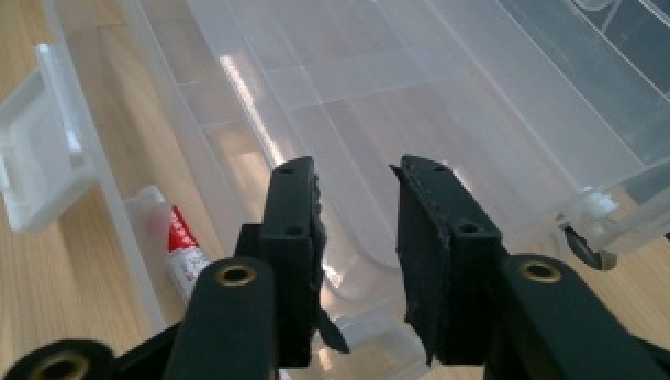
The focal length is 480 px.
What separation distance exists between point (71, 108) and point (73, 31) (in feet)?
0.62

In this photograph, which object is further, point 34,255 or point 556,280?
point 34,255

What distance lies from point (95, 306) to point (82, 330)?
13mm

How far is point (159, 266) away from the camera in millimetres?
262

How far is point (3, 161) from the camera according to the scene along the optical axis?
21.1 cm

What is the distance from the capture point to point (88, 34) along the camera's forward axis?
0.34m

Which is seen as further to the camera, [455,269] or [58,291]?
[58,291]

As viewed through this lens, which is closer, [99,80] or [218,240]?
[218,240]

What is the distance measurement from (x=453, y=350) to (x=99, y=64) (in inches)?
12.99

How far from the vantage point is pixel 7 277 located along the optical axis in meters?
0.24

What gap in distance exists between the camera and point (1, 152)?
8.39 inches

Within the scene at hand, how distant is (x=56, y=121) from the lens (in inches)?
7.51

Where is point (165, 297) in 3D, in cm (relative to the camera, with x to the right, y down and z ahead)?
(-9.1, 5.8, 25.6)

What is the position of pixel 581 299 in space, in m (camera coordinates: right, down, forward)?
(0.033, 0.015, 0.066)

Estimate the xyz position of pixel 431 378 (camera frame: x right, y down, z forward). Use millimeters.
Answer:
(55, 109, 283)

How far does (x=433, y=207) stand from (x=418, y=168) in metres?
0.02

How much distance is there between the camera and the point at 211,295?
0.215 ft

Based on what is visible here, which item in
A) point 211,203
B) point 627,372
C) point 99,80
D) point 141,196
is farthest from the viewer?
point 99,80

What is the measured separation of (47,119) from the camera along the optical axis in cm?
20.4

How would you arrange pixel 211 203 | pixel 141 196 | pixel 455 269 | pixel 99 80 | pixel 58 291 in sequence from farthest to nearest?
pixel 99 80 > pixel 211 203 > pixel 141 196 > pixel 58 291 > pixel 455 269

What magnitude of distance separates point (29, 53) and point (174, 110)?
0.351 feet

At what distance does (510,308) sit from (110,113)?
11.97 inches

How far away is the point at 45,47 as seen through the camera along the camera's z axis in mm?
202
